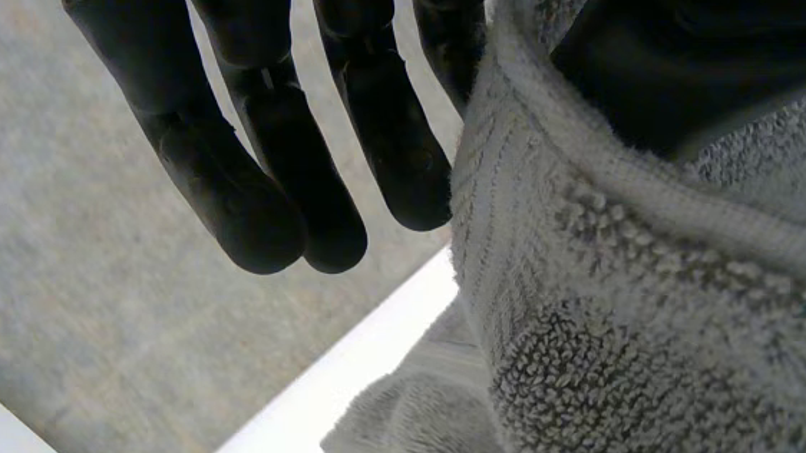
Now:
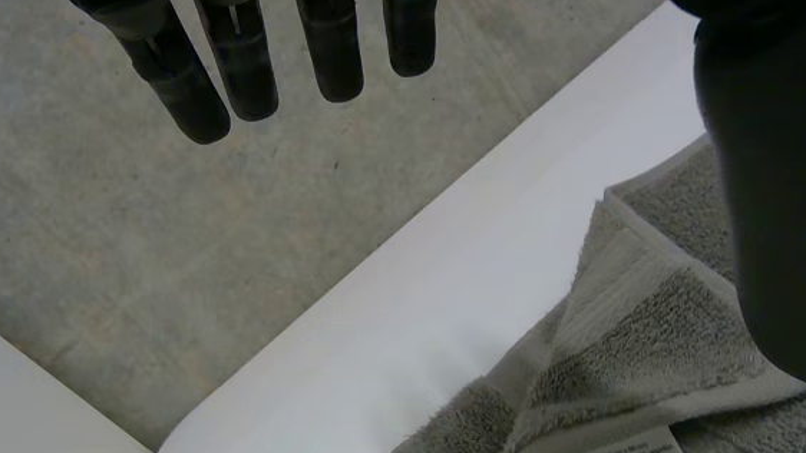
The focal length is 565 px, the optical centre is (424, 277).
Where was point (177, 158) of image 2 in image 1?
[178, 221]
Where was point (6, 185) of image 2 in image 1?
[14, 249]
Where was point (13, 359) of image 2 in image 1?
[4, 421]
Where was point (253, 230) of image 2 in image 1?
[251, 290]
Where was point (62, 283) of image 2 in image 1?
[60, 344]
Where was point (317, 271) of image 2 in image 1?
[315, 331]
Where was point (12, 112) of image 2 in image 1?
[25, 180]
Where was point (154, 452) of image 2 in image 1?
out of view
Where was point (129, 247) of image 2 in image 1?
[129, 308]
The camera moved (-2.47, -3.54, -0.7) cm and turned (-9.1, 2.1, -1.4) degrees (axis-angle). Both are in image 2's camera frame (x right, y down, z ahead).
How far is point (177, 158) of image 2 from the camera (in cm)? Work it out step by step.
Match in image 1: (178, 221)
Lens distortion: small
Without the rotation = (178, 221) rotated by (9.1, -2.1, 1.4) degrees = (148, 120)
Parallax in y = 120 - 158 = -38 px
Pixels from centre = 120 - 277 = -157 px
Depth = (focal length * move down - pixels from centre * move ahead) / parallax = (565 * (-3.54) - (-157) * (-0.7)) / (-38) = (-2000.1 - 109.9) / (-38) = -2110 / (-38) = 55.5 cm
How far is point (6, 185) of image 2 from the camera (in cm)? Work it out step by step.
Match in image 1: (14, 249)
Lens distortion: small
Without the rotation = (14, 249) rotated by (9.1, -2.1, 1.4) degrees = (-26, 145)
Parallax in y = 145 - 185 = -40 px
Pixels from centre = 145 - 277 = -132 px
Depth = (focal length * move down - pixels from centre * move ahead) / parallax = (565 * (-3.54) - (-132) * (-0.7)) / (-40) = (-2000.1 - 92.4) / (-40) = -2092.5 / (-40) = 52.3 cm
